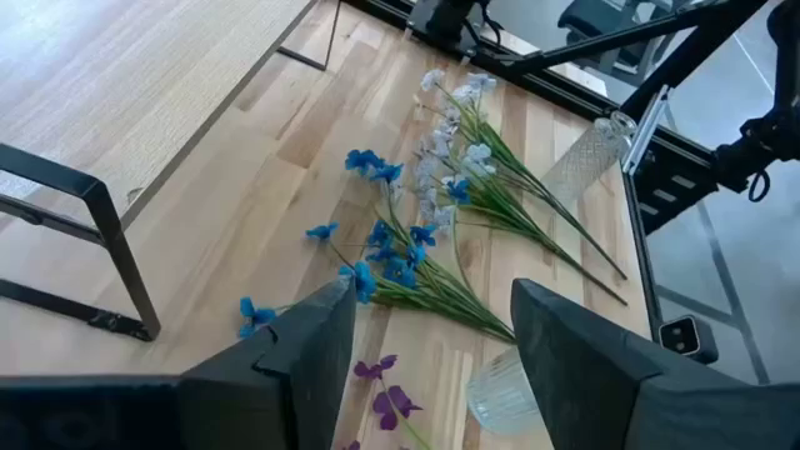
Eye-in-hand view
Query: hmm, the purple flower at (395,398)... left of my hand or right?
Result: left
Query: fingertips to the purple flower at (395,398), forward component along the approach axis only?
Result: approximately 15.9 cm
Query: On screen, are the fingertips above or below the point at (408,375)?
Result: above
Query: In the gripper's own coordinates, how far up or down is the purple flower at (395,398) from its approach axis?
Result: down: 18.1 cm
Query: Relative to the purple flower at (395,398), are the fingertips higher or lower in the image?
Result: higher
